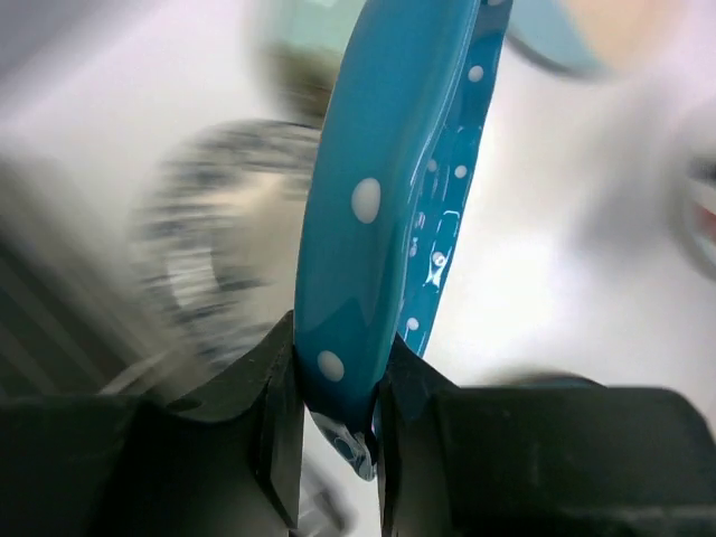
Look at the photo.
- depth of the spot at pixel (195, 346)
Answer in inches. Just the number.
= 14.2
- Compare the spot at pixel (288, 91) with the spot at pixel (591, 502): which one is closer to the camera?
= spot at pixel (591, 502)
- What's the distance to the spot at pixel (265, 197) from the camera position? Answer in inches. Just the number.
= 15.2
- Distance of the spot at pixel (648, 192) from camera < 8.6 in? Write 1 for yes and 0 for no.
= 0
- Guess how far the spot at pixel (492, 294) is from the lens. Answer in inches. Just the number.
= 17.0
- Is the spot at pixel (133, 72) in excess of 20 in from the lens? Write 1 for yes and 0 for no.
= 0
